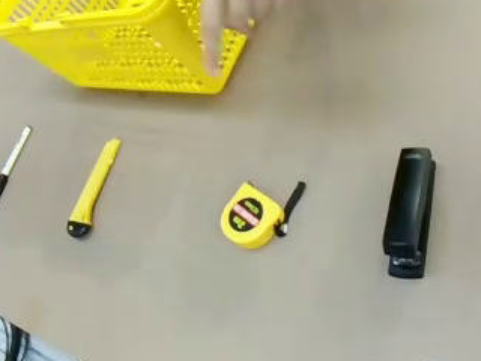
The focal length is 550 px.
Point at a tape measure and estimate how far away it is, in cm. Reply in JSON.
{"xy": [251, 218], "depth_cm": 48.5}
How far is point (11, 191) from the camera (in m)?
0.750
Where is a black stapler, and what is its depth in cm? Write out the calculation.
Pixel: (412, 196)
Edges: (401, 277), (416, 147)
Span in the image = √((416 - 401)² + (277 - 147)²) = 131 px
Actual span ≈ 10.2 cm
Distance = focal length × actual span / span in the image = 550 × 10.2 / 131 = 42.8 cm
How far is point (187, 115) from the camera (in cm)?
63.0
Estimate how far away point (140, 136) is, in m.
0.652
